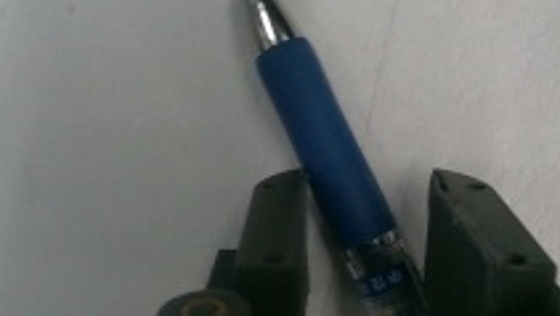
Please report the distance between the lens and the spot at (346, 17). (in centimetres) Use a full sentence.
The camera sees the spot at (346, 17) at a depth of 11.5 centimetres.
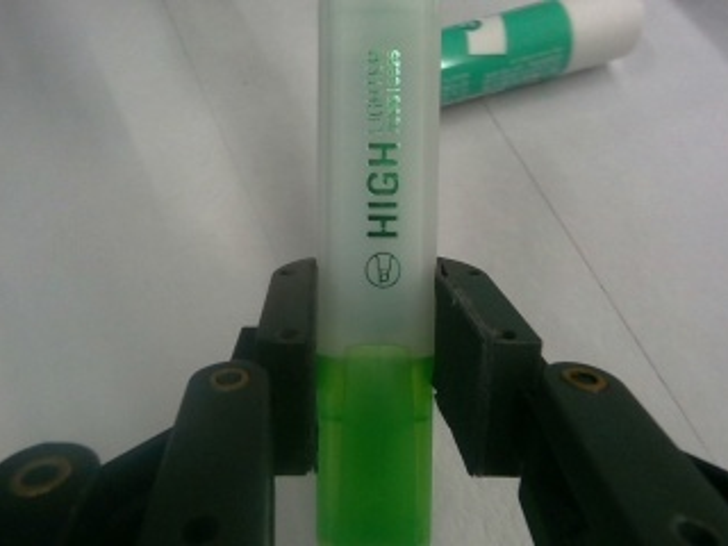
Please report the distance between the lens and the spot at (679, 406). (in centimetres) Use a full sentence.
The camera sees the spot at (679, 406) at a depth of 15.4 centimetres.
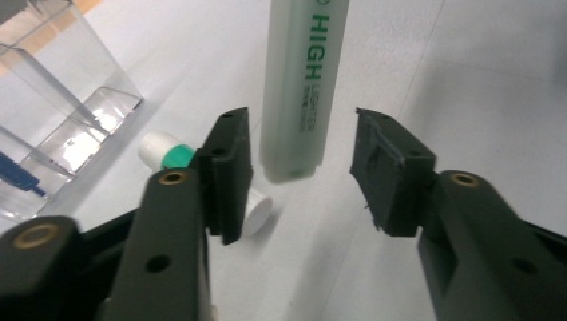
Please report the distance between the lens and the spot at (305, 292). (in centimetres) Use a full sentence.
The camera sees the spot at (305, 292) at a depth of 15.0 centimetres.
